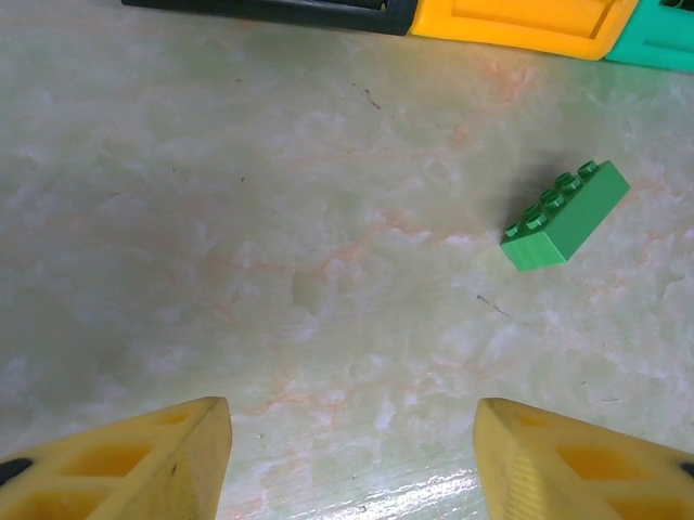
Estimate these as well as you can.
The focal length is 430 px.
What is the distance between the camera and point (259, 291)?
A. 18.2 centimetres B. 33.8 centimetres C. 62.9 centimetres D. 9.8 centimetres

A

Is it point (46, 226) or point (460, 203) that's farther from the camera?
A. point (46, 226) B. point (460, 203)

B

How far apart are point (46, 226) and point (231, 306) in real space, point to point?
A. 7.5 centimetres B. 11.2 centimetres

A

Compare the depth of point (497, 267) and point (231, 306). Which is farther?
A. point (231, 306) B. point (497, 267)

B

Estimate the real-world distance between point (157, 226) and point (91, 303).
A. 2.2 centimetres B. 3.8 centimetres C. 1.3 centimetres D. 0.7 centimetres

B

